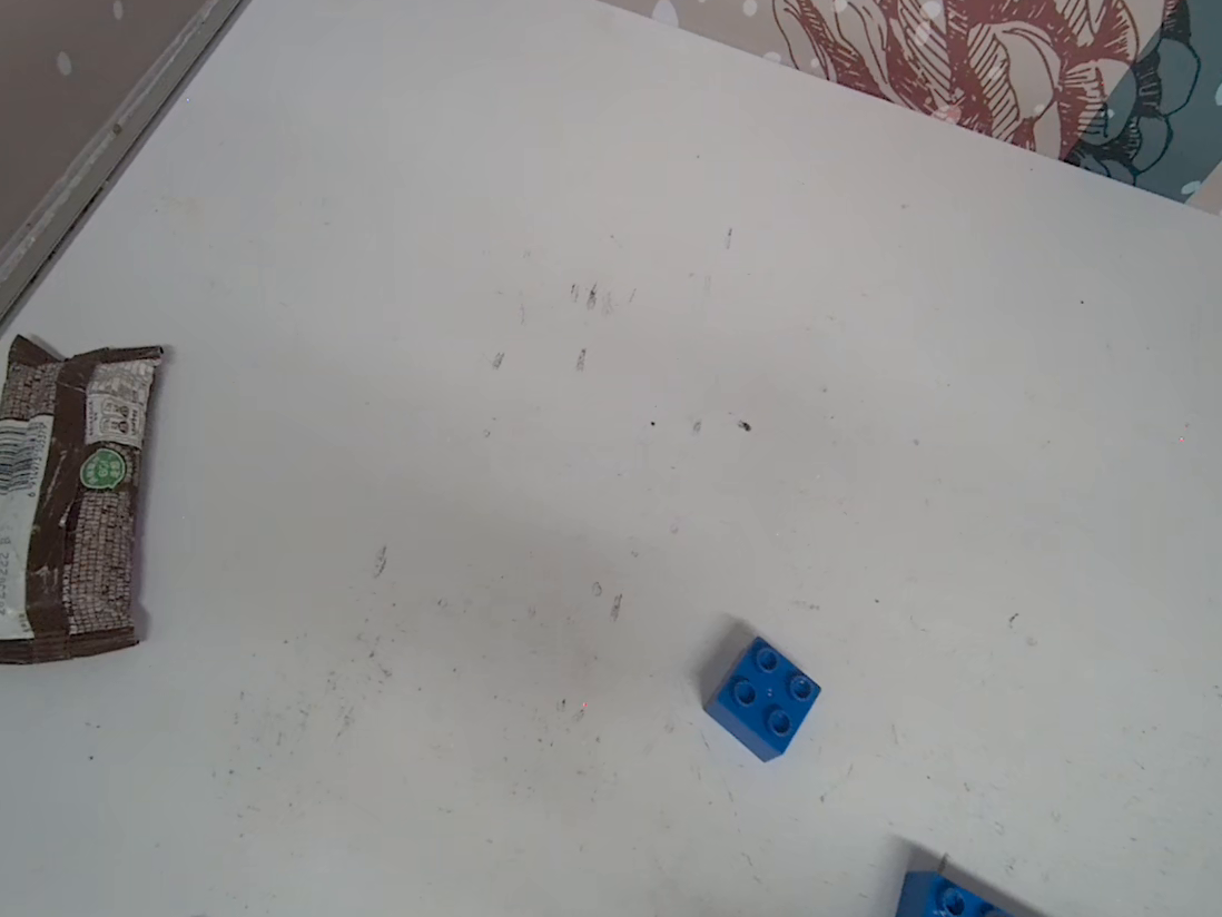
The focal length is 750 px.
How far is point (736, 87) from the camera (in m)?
0.46
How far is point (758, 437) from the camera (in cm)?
36.0
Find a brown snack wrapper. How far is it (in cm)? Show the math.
Position in the image: (59, 500)
Endpoints: (37, 661), (66, 359)
Size in pixels = √((66 − 37)² + (661 − 359)²) = 303 px
Actual size ≈ 11.5 cm
Distance from the camera = focal length × actual size ÷ size in pixels = 750 × 11.5 ÷ 303 = 28.5 cm
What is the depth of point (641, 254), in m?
0.40
